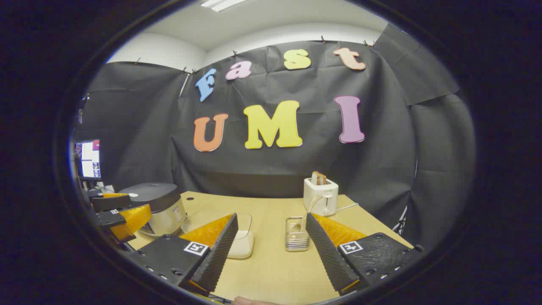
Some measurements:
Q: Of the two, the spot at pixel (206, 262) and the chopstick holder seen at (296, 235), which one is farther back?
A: The chopstick holder seen at (296, 235).
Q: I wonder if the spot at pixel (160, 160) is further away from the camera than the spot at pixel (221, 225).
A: Yes.
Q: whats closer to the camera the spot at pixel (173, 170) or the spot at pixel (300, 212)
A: The spot at pixel (300, 212).
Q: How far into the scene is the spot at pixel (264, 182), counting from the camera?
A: ~841 millimeters.
